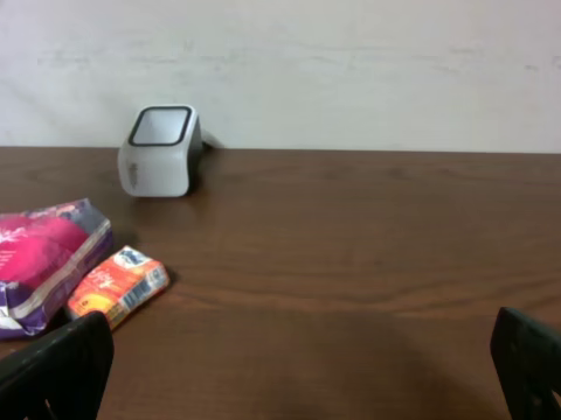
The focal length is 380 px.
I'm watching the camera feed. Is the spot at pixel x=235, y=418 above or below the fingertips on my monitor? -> below
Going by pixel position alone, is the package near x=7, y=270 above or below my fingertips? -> above
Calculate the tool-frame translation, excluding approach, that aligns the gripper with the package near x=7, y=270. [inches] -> left 7.9in; down 3.0in
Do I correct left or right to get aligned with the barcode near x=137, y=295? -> left
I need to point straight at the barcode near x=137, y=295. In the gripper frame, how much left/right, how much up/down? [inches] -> left 5.3in; down 5.0in
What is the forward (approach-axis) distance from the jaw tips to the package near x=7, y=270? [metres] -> approx. 0.146m
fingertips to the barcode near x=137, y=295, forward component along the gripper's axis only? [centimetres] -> approx. 18.4cm
